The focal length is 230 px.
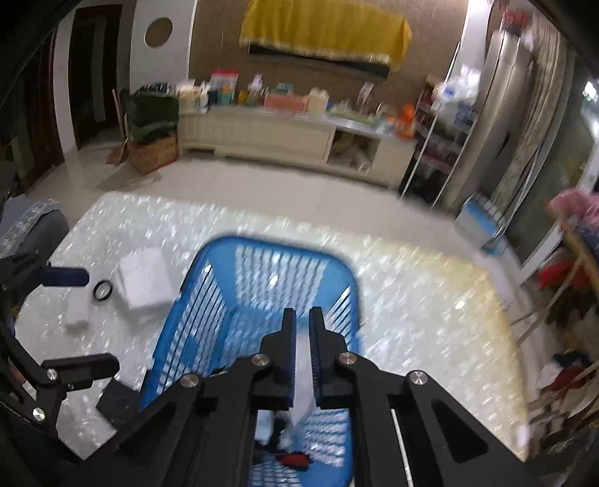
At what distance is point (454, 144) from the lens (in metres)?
1.228

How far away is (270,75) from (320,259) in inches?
67.74

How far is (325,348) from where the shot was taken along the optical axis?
0.090m

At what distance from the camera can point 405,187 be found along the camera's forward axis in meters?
1.521

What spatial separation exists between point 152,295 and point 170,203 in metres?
0.285

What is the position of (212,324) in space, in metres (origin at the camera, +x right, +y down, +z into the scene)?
(-0.112, 0.088, 0.268)

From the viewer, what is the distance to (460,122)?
1098 mm

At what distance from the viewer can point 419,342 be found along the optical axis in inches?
13.57

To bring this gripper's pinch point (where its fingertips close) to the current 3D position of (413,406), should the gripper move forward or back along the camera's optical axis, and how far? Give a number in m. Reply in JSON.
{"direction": "back", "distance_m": 0.074}

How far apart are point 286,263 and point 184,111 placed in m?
1.567

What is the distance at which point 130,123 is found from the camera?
0.929m

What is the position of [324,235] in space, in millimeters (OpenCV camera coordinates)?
(48, -41, 488)

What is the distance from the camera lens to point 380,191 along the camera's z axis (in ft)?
5.220

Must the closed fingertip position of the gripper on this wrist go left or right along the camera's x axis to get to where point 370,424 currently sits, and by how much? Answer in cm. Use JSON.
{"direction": "right", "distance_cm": 1.8}

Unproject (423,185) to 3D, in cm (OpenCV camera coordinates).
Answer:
(98.1, -55.4, 159.9)

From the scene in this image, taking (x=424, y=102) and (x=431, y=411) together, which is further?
(x=424, y=102)

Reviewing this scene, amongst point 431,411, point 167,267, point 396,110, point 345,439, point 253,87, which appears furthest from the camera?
point 396,110

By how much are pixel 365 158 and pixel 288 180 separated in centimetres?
64.1

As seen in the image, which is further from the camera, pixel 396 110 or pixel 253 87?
pixel 396 110

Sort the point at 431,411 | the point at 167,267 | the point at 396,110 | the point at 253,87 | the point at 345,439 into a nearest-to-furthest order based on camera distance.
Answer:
the point at 431,411 → the point at 345,439 → the point at 167,267 → the point at 253,87 → the point at 396,110

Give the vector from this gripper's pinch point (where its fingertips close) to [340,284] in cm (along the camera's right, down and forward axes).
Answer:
(4.7, 0.0, 14.7)

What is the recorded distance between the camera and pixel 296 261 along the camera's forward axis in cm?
29.2

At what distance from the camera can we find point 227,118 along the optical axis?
1.305 m

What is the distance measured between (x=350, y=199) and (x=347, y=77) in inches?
37.25

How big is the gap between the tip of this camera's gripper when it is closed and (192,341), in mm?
152

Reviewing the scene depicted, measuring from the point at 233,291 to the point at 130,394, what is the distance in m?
0.222

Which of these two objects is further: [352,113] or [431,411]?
[352,113]
